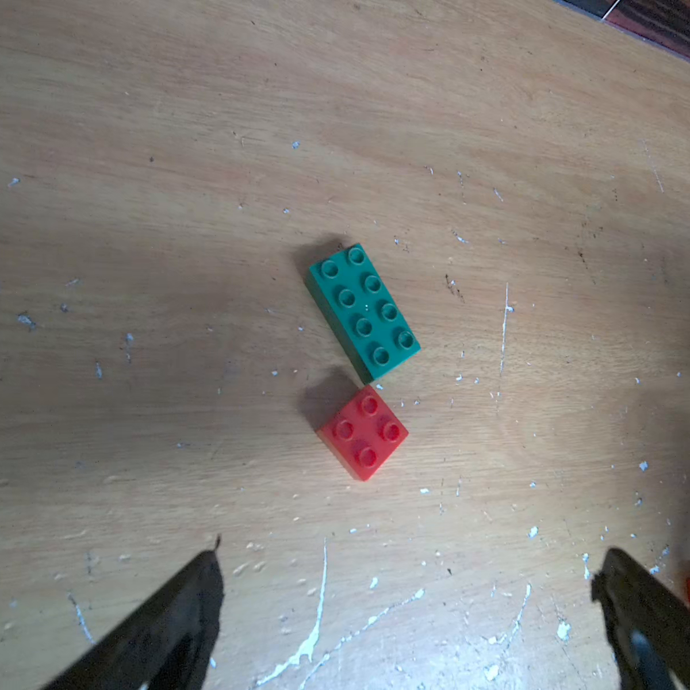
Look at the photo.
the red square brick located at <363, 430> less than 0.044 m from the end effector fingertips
No.
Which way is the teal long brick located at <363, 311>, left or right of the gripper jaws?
Left.
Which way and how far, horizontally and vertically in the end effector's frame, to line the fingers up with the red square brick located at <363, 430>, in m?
0.017 m left / 0.032 m down.
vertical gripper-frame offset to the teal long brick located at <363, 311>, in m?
0.012 m up.
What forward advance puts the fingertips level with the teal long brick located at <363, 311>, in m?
About 0.128 m.
